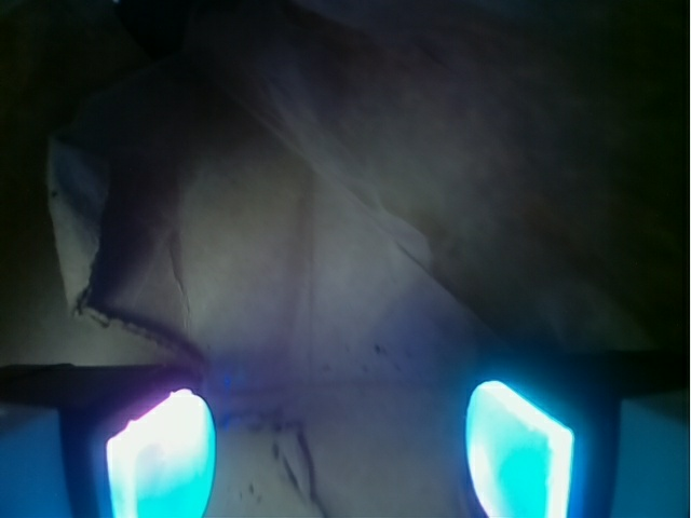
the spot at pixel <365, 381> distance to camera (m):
0.08
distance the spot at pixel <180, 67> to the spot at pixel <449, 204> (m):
0.07
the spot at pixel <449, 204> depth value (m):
0.08
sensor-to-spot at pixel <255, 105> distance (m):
0.09
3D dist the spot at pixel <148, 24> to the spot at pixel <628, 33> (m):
0.13
